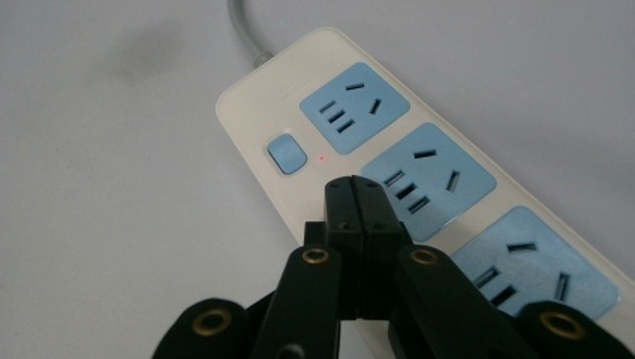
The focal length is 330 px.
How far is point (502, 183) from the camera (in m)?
0.106
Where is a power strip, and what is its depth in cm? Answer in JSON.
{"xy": [325, 121], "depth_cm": 13.2}
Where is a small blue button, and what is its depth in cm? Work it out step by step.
Position in the image: (288, 153)
Opposite edges: (275, 162), (298, 145)
Span in pixels = √((298 - 275)² + (162 - 145)²) = 29 px
Actual span ≈ 1.1 cm
Distance = focal length · actual span / span in pixels = 330 · 1.1 / 29 = 12.5 cm
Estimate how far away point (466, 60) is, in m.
0.163
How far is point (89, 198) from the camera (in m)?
0.181
